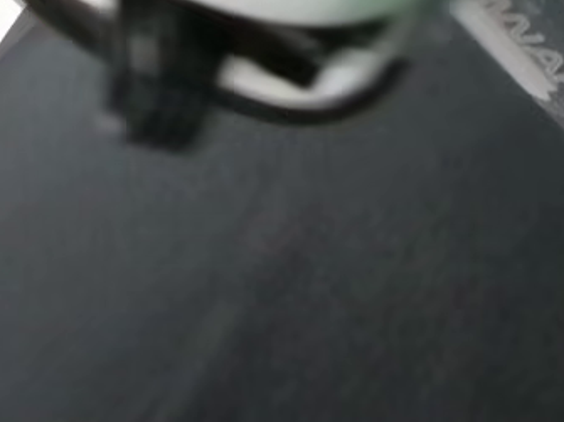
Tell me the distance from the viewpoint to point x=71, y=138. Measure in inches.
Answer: Around 16.4 in.
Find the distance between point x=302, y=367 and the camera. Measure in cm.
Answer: Around 18.3 cm.
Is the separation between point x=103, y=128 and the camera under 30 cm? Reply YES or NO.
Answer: NO.
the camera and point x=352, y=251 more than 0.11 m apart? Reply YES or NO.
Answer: YES.
